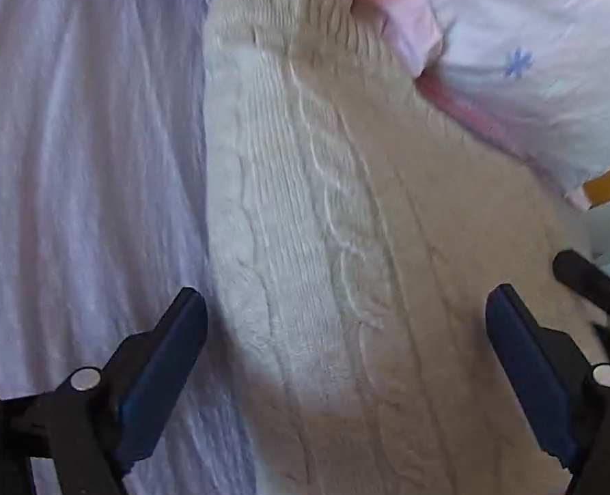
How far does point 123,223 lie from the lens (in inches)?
4.75

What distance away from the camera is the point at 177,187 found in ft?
0.446

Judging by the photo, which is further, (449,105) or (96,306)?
(449,105)

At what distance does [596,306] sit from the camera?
20.1cm

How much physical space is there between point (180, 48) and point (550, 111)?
0.856 feet

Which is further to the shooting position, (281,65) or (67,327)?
(281,65)

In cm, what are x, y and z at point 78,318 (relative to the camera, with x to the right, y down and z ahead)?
(-6.4, 2.2, 10.5)

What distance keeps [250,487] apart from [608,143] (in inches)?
15.80

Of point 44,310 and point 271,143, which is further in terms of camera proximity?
point 271,143

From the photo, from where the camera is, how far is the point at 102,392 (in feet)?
0.247

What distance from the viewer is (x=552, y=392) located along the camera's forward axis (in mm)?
77

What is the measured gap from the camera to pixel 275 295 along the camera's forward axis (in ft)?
0.380

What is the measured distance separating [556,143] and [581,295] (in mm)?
171

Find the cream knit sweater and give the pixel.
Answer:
(352, 252)

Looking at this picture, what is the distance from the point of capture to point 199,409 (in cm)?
12.1

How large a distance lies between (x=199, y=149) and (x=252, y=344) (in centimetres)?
7.2

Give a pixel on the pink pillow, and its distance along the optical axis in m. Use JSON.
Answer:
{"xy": [570, 26], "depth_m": 0.191}

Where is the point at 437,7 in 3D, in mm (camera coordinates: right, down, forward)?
(76, -139, 206)

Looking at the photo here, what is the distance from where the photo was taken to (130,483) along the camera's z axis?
0.100m
